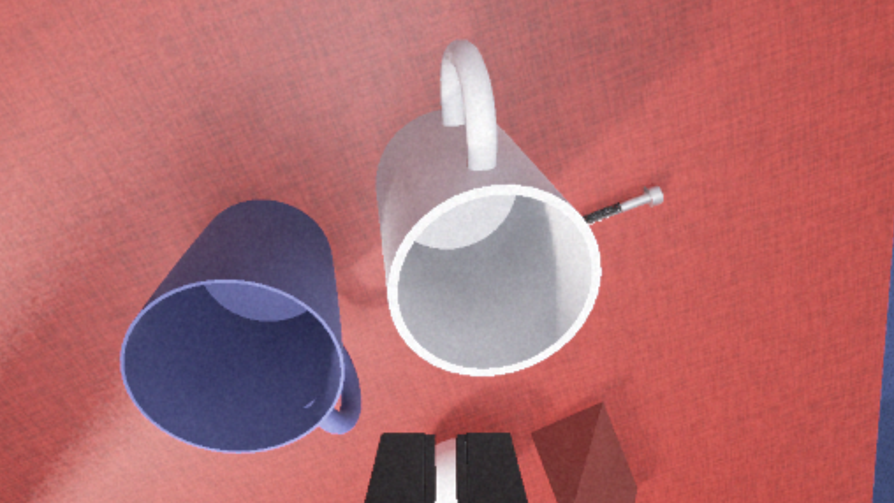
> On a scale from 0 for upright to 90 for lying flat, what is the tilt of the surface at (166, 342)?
4°
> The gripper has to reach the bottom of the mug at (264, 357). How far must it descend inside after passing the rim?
0.089 m
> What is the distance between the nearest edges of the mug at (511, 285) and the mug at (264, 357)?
0.024 m
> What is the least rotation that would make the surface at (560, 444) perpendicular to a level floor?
0°
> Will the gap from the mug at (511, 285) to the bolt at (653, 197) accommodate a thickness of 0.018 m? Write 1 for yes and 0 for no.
1
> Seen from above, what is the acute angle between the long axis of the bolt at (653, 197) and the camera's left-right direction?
19°
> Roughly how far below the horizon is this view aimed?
63°
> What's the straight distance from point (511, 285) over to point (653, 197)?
0.099 m
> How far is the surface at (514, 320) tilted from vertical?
0°
